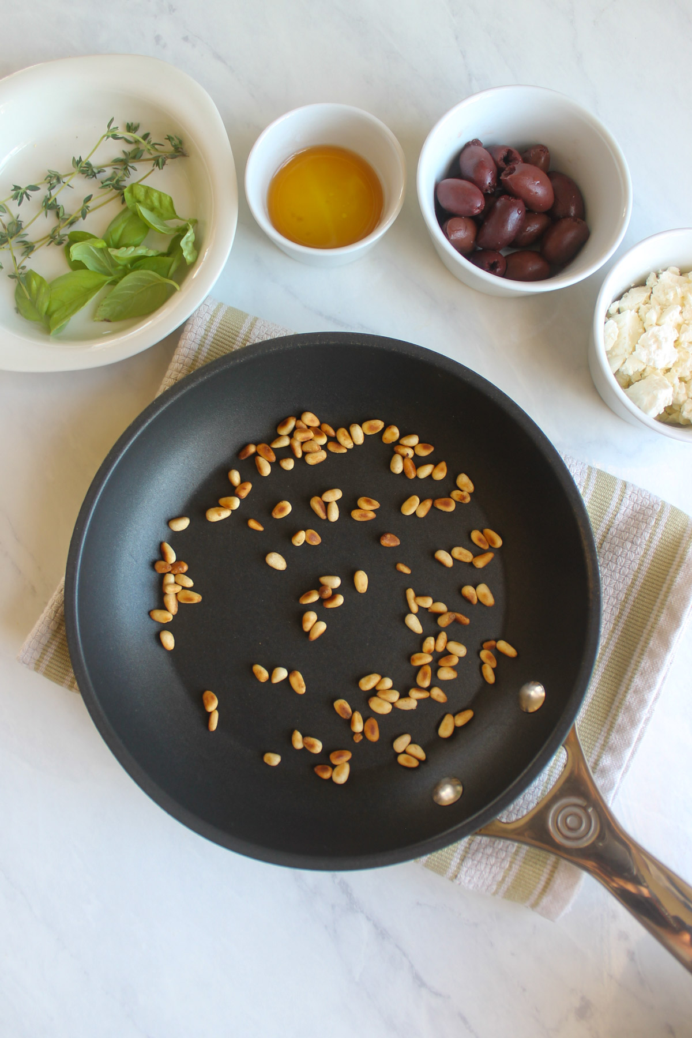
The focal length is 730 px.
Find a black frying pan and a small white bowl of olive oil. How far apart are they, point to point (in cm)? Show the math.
Black frying pan: at (356, 632), depth ≈ 35.9 cm
Small white bowl of olive oil: at (326, 183), depth ≈ 36.7 cm
Difference in the image plane ≈ 22.6 cm
Depth difference = 36.7 - 35.9 = 0.8 cm
Total distance = √(difference in the image plane² + depth difference²) = √(22.6² + 0.8²) = 22.6 cm
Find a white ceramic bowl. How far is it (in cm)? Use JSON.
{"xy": [567, 157], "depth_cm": 36.0}
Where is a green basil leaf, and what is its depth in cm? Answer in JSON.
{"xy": [135, 296], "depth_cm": 34.6}
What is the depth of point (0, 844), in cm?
36.9
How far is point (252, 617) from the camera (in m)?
0.357
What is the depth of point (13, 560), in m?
0.373
